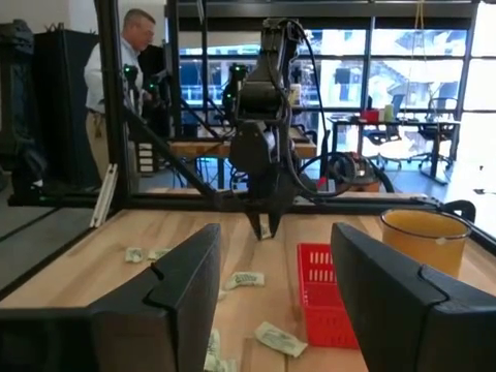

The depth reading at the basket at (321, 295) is 44.2 centimeters.
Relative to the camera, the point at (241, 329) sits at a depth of 38.2 centimeters.
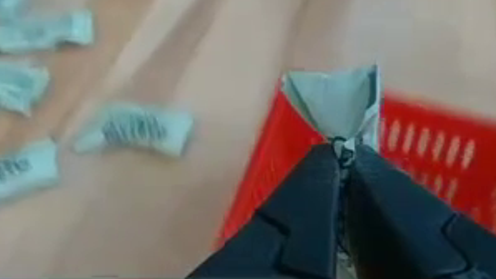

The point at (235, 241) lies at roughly 7.0 centimeters from the camera.
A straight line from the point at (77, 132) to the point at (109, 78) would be 4.0 centimeters long.
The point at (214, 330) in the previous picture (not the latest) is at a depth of 37.7 centimeters.
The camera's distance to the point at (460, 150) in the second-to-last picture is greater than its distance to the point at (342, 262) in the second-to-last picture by 385.8 centimeters.
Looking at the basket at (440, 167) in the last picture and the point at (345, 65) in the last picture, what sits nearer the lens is the basket at (440, 167) in the last picture.
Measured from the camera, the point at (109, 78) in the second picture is 31.8 centimeters away.
